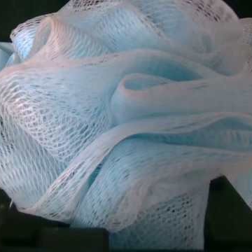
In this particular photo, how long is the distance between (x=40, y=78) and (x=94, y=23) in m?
0.04

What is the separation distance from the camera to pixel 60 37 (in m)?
0.09

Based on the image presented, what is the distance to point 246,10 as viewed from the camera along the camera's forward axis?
0.403 feet

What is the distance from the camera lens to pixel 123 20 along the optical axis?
9.4 cm

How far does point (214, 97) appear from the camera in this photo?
0.08 m

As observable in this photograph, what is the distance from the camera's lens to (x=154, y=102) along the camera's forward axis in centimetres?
7.8

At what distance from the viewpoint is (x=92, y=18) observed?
0.317 ft

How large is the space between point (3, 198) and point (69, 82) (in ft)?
0.33

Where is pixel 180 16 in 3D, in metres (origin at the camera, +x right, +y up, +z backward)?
(0.023, 0.046, -0.099)

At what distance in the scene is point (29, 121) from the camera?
81 millimetres

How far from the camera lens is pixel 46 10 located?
0.336ft

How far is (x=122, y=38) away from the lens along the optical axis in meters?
0.09

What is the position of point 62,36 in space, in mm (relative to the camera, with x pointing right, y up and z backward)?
(-25, 35, -86)

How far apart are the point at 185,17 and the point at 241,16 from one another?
0.04 metres

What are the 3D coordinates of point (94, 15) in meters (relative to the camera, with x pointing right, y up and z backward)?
(-0.014, 0.048, -0.097)
